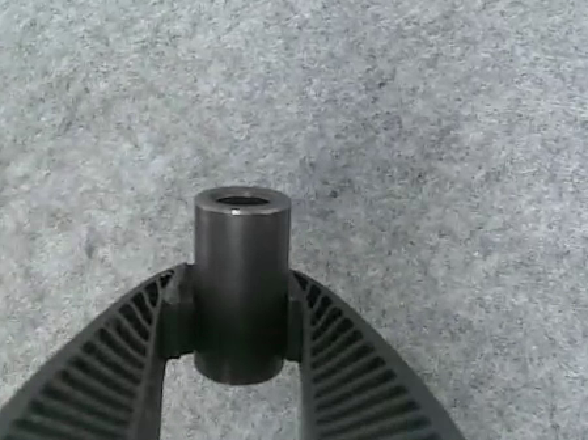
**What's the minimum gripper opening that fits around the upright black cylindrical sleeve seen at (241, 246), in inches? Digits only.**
0.8

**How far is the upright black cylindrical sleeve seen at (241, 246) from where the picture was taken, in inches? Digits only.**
4.7

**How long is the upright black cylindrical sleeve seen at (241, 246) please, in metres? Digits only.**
0.043

